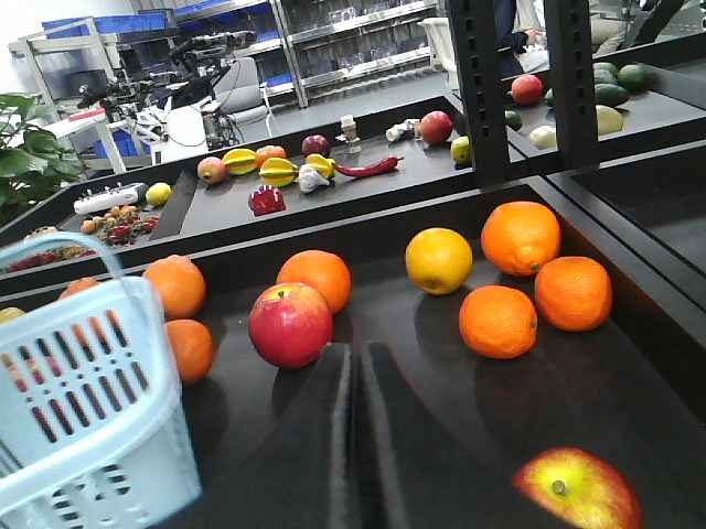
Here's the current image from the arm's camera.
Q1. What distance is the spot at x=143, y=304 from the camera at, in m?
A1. Somewhere near 0.512 m.

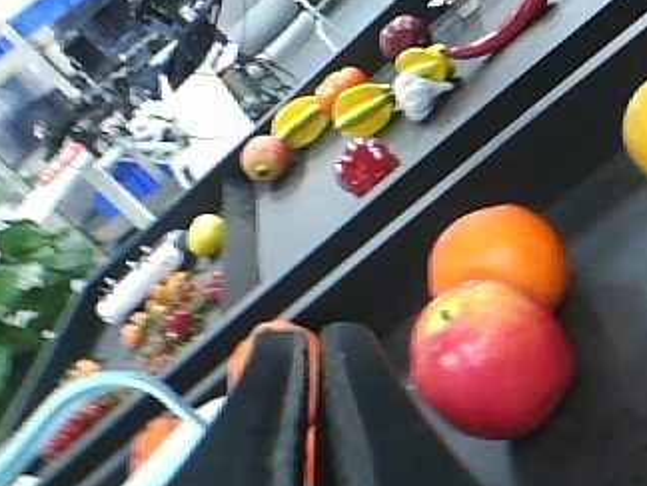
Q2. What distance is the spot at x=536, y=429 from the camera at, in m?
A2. Somewhere near 0.630 m.

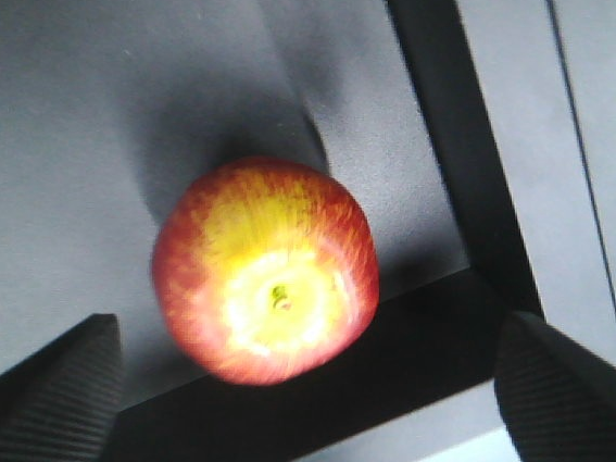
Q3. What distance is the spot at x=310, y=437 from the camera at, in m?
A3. Somewhere near 0.196 m.

